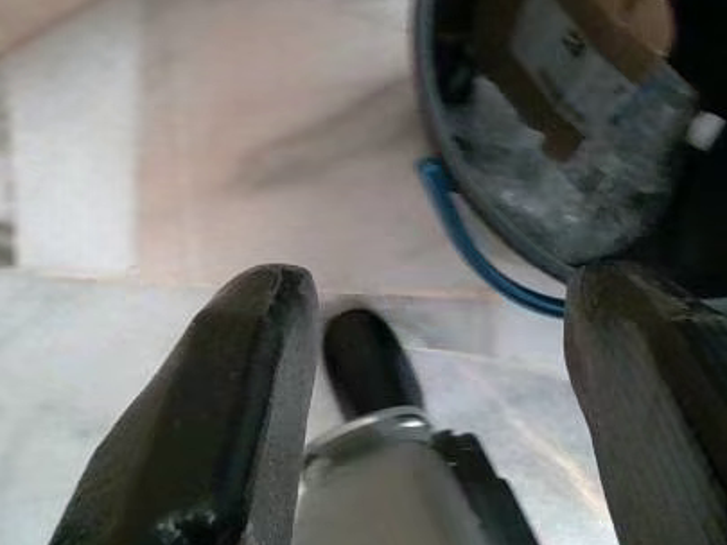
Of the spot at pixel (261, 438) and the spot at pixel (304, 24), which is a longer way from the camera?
The spot at pixel (304, 24)
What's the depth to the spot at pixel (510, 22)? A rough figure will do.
500 mm
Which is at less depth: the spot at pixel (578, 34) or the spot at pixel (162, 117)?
The spot at pixel (578, 34)
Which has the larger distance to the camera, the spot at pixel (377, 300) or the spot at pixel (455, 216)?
The spot at pixel (377, 300)
